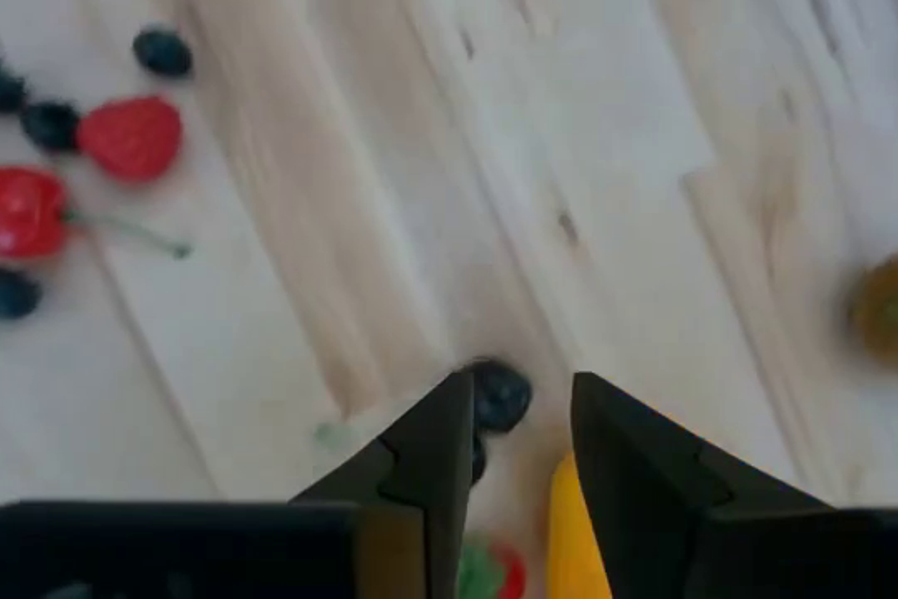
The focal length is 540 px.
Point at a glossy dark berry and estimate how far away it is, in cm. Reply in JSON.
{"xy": [4, 288], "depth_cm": 14.6}
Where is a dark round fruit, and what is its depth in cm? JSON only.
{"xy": [49, 118], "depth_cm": 15.1}
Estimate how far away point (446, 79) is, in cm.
19.3
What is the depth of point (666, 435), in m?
0.08
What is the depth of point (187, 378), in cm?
16.7
